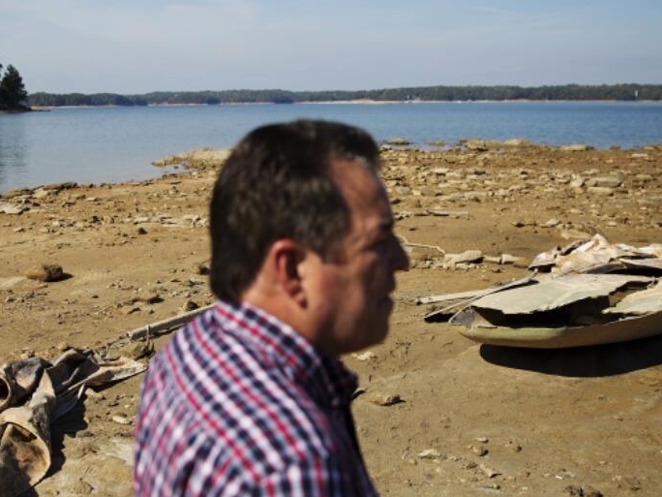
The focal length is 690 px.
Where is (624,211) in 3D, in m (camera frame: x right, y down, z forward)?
(5.22, -0.65, 12.78)

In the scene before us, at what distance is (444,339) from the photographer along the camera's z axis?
6.28m

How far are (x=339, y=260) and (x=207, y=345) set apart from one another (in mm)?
252

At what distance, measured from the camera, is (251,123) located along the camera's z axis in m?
74.8

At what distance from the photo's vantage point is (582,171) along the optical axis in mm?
20109

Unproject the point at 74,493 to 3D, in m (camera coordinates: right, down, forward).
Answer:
(-1.48, 1.41, 3.85)

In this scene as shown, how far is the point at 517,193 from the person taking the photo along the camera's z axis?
1500cm

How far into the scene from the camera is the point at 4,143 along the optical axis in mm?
39887

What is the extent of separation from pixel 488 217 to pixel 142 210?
6.77 metres

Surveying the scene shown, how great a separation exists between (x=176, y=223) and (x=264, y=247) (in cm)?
1142

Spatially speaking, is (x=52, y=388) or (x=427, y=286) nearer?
(x=52, y=388)

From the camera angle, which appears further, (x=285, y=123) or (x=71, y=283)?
(x=71, y=283)

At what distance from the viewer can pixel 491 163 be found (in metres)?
22.8

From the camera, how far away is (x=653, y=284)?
675 cm

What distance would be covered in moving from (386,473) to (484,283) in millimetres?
4140

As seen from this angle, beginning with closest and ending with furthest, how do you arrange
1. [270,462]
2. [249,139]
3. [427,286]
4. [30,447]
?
[270,462]
[249,139]
[30,447]
[427,286]

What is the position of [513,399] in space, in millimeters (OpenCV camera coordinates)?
(1343, 1122, 5202)

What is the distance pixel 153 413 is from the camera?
102 cm

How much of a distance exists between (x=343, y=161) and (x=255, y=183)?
0.15 metres

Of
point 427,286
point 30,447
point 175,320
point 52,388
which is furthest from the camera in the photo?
point 427,286

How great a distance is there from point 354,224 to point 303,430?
37 centimetres

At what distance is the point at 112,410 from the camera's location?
16.1ft
